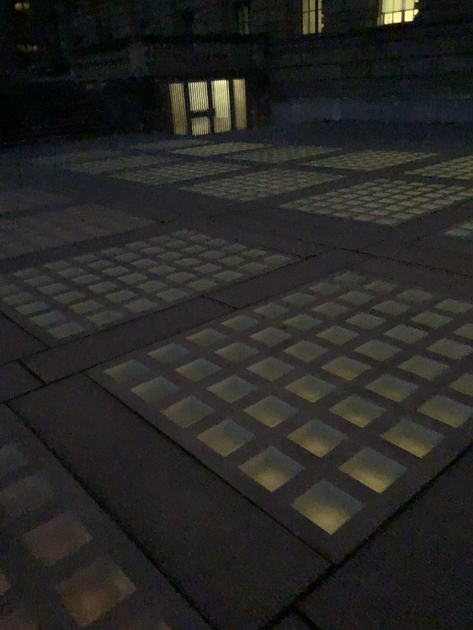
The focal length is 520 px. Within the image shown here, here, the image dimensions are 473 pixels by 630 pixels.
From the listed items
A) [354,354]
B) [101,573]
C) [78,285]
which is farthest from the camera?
[78,285]

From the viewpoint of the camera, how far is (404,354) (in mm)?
2723

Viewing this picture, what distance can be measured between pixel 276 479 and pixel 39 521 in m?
0.84

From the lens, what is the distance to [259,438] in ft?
7.09

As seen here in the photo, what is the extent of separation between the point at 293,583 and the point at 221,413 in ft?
2.99

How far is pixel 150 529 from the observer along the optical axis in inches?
68.2

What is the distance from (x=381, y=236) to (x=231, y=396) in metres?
2.82

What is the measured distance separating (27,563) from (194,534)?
529mm

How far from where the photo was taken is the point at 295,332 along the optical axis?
3.06m

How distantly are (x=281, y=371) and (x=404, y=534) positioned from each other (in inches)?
43.4

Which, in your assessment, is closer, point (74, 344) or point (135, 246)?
point (74, 344)

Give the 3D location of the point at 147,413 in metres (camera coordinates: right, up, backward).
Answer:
(-0.39, -0.47, -2.35)

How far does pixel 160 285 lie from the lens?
3893 millimetres

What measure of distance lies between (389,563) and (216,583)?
515 millimetres

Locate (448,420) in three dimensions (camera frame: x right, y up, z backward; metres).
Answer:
(0.88, -0.47, -2.18)

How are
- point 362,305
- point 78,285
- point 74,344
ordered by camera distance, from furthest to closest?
point 78,285
point 362,305
point 74,344

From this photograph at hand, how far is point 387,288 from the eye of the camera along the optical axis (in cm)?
361

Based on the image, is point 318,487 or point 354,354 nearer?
point 318,487

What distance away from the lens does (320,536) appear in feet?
5.46

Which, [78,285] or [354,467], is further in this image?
[78,285]

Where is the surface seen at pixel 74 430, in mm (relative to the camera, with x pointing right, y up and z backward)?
(-695, -528, -2258)

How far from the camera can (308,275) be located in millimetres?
3928

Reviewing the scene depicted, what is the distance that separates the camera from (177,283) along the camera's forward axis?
392cm
